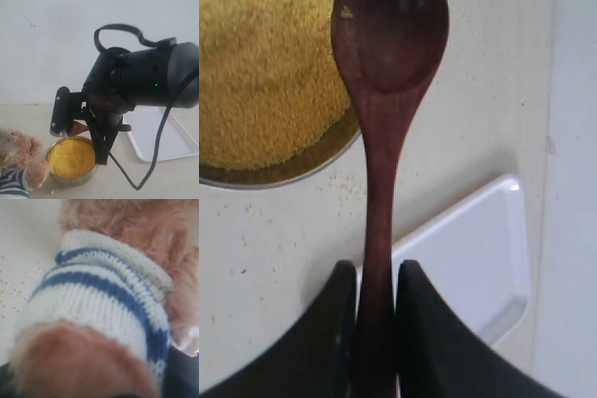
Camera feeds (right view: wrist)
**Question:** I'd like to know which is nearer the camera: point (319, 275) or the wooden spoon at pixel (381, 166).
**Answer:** The nearer one is the wooden spoon at pixel (381, 166).

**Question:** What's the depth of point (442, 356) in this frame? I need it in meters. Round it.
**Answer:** 0.07 meters.

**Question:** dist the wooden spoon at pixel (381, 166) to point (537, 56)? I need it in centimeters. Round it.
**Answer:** Roughly 37 centimeters in a straight line.

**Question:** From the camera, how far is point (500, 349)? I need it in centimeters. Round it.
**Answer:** Close to 51 centimeters.

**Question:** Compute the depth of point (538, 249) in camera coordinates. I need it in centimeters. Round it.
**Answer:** Depth: 51 centimeters.

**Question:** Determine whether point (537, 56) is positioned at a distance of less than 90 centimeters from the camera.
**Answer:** Yes.

